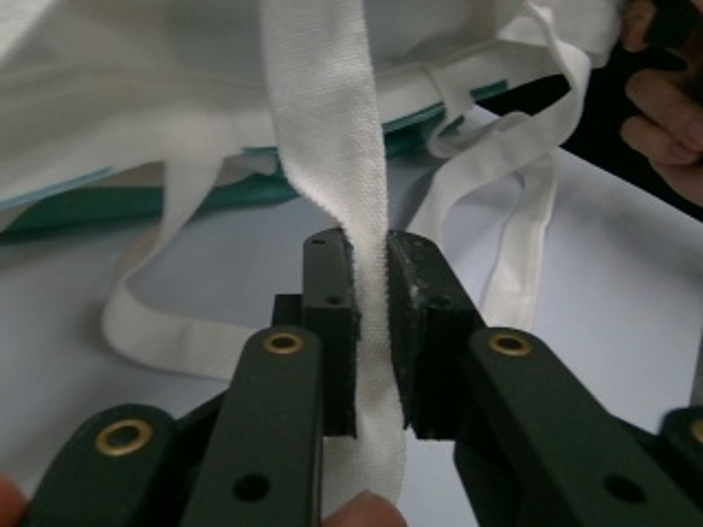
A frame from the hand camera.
The surface at (592, 288) and the surface at (251, 405): which one is nearer to the camera?
=> It looks like the surface at (251, 405) is nearer.
Less than 7.4cm from the camera: is that where the surface at (97, 326) is? Yes or no?
=> No
dist the surface at (251, 405) to the surface at (124, 352)?
=> ~12.4cm
camera to the surface at (117, 369) distance pls
=> The surface at (117, 369) sits about 16.0cm away.
